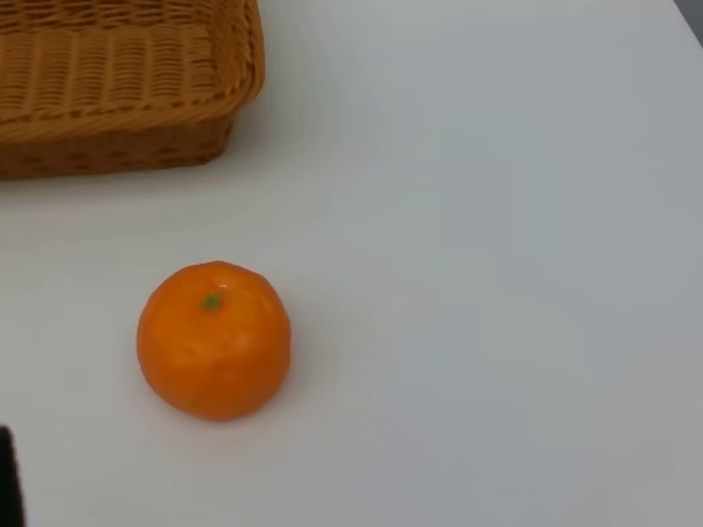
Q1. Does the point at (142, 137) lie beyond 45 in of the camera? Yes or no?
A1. No

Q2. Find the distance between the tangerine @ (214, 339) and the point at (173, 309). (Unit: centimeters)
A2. ~2.6 cm

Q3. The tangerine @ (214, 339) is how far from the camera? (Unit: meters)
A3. ~0.389 m

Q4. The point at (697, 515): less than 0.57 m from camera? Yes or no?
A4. Yes

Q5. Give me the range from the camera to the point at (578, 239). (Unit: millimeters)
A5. ~489 mm

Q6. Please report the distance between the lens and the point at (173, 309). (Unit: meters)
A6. ~0.399 m

